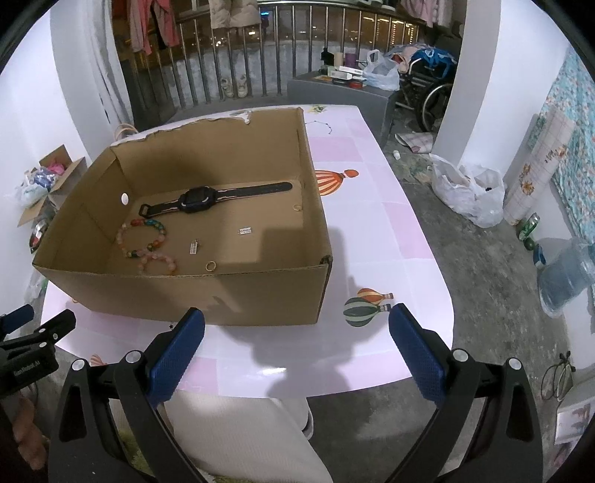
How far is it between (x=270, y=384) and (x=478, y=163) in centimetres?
141.2

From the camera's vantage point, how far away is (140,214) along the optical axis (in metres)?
0.283

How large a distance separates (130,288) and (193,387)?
4.23 inches

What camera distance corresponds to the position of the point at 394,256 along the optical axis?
0.243 meters

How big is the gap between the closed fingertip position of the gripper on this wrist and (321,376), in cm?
9.2

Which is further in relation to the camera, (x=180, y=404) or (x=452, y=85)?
(x=452, y=85)

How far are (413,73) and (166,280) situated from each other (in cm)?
171.6

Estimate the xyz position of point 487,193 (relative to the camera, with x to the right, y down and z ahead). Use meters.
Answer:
(0.982, -0.270, 0.837)

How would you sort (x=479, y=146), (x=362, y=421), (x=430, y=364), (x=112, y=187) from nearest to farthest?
(x=430, y=364)
(x=112, y=187)
(x=362, y=421)
(x=479, y=146)

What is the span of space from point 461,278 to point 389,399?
0.561m

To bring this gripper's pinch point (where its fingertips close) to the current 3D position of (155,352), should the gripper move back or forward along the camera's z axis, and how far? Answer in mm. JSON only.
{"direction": "back", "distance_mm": 63}

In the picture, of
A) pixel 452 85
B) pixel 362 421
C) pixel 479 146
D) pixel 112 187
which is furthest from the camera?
pixel 452 85

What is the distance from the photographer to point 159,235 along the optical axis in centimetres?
26.5

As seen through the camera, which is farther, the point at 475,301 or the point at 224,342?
the point at 475,301

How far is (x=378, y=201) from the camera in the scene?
0.295 m

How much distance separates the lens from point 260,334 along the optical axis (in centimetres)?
19.8

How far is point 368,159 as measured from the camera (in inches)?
14.02

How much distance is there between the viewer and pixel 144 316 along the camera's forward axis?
0.611 feet

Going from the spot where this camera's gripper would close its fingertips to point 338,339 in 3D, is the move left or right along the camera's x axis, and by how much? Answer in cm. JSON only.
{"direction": "right", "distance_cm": 3.8}

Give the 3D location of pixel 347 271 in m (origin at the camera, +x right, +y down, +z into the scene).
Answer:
(0.055, 0.026, 0.235)

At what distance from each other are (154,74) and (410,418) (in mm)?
3078

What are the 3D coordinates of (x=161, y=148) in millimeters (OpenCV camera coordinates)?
(-190, -140, 261)

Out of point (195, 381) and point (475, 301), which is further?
point (475, 301)

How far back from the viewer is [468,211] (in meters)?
0.921

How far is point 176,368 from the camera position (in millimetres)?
71

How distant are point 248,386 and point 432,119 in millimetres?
1827

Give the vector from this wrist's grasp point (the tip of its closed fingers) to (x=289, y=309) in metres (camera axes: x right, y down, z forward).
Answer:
(-0.005, 0.009, 0.030)
